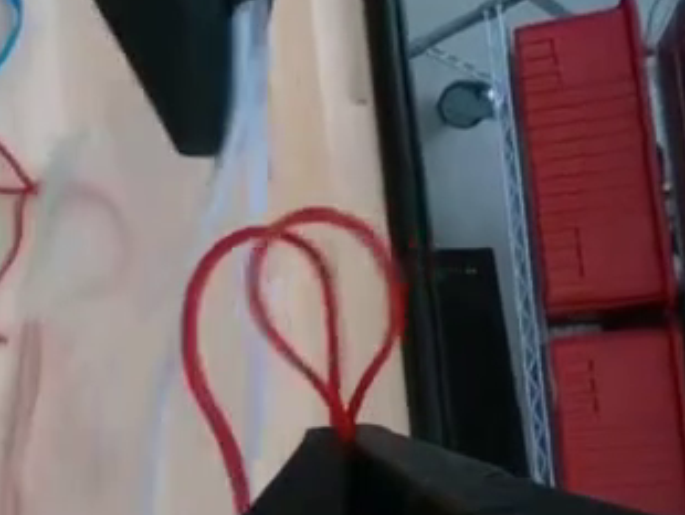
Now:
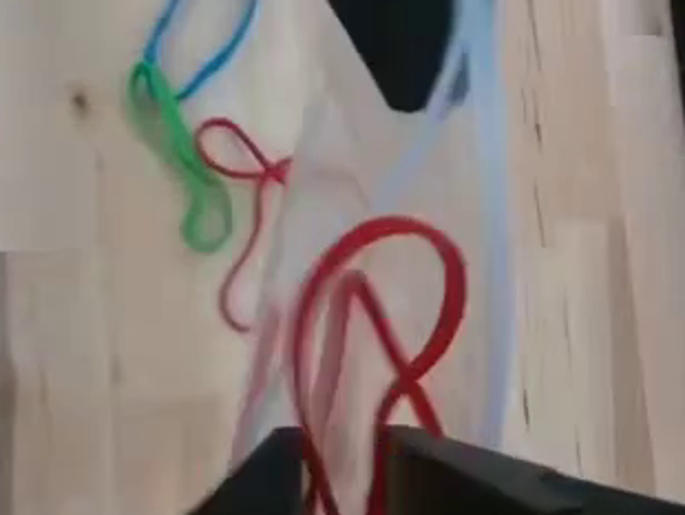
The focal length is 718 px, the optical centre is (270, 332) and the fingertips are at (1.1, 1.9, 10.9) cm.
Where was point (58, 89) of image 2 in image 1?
out of view
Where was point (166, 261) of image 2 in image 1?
out of view
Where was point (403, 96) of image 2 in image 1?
[189, 143]
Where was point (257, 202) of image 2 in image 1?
[18, 217]
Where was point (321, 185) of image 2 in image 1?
[82, 205]
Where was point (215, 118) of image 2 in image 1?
out of view
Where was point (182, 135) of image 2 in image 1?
out of view
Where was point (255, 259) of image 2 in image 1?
[15, 271]
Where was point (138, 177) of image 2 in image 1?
out of view
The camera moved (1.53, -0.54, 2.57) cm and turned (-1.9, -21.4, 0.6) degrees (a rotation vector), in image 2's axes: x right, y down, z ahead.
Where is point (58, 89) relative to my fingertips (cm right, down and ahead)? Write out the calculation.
Match in image 1: out of view, so can't triangulate
Depth ≈ 26.9 cm
Right of the camera = (x - centre x) * depth / focal length = (58 - 270) * 26.9 / 718 = -7.9 cm
Down from the camera = (y - centre y) * depth / focal length = (89 - 332) * 26.9 / 718 = -9.1 cm
Offset = (right, down, depth) - fingertips = (-7.9, -9.1, 26.9) - (1.1, 1.9, 10.9) = (-9.0, -11.0, 16.0) cm
Is that point where the fingertips would close? no
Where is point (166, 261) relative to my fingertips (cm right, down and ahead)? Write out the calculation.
Match in image 1: out of view, so can't triangulate
Depth ≈ 27.7 cm
Right of the camera = (x - centre x) * depth / focal length = (166 - 270) * 27.7 / 718 = -4.0 cm
Down from the camera = (y - centre y) * depth / focal length = (261 - 332) * 27.7 / 718 = -2.7 cm
Offset = (right, down, depth) - fingertips = (-4.0, -2.7, 27.7) - (1.1, 1.9, 10.9) = (-5.1, -4.6, 16.8) cm
Is that point where the fingertips would close? no
